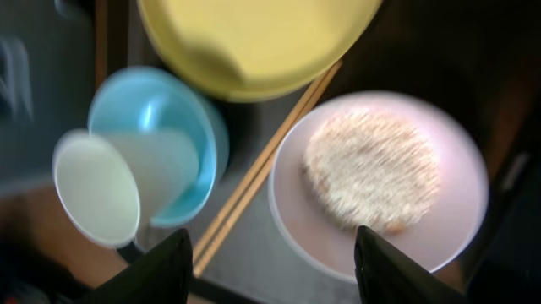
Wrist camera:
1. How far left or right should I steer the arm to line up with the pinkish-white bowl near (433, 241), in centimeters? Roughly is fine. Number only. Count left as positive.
-11
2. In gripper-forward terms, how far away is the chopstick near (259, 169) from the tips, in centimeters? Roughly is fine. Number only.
13
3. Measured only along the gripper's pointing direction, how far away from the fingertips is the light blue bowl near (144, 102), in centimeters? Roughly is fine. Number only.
16
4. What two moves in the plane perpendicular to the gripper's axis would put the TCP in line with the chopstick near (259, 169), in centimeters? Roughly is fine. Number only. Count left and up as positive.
1, -4
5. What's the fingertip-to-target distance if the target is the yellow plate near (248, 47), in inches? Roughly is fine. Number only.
6
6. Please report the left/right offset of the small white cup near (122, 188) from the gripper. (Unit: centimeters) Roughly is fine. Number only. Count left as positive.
10
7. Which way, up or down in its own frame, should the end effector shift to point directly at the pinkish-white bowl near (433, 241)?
down
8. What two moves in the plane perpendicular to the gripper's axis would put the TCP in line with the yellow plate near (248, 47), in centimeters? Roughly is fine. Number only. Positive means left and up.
2, 6
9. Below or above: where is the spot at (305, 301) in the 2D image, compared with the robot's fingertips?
below
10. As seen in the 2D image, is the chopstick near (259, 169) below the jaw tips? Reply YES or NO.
NO
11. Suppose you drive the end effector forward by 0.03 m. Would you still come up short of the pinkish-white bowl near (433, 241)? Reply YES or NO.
YES
